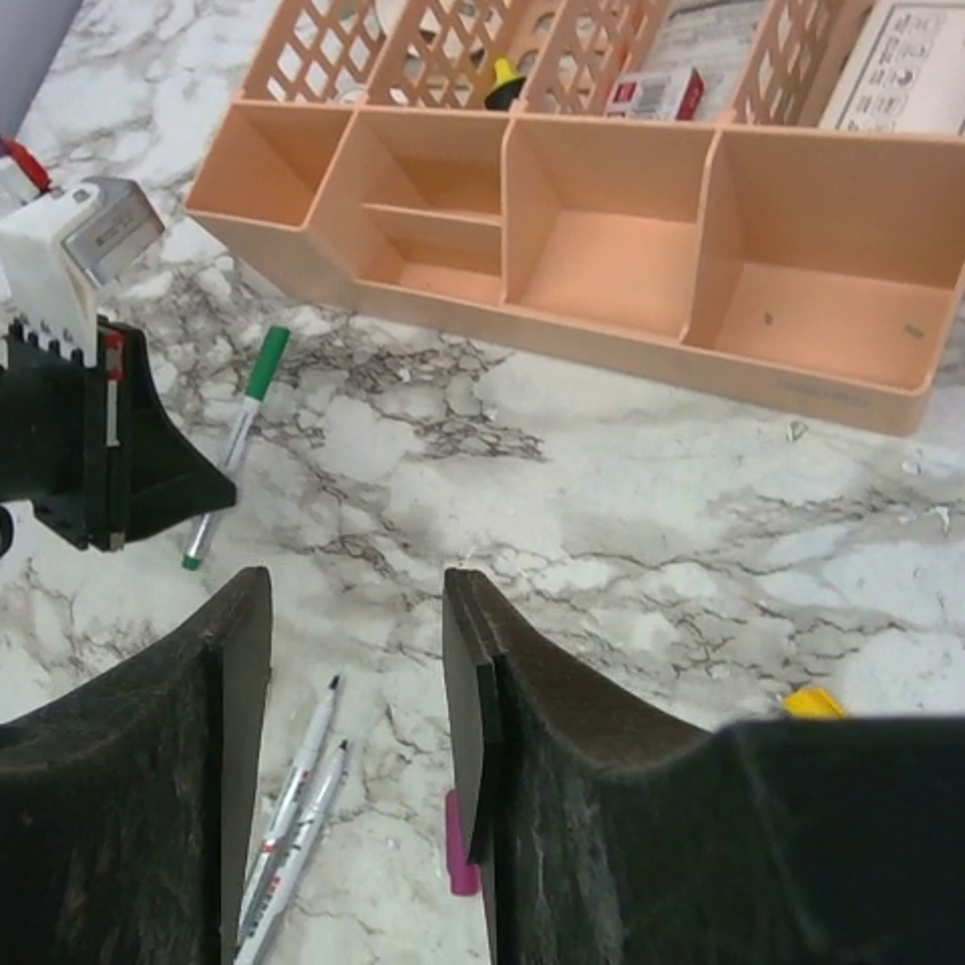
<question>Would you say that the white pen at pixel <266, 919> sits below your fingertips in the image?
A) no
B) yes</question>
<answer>B)</answer>
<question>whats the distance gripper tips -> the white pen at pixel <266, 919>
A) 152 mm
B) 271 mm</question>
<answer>B)</answer>
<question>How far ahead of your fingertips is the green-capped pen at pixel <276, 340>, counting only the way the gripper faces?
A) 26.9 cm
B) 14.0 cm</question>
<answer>A)</answer>
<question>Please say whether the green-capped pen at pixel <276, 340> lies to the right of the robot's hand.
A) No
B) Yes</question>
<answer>A)</answer>
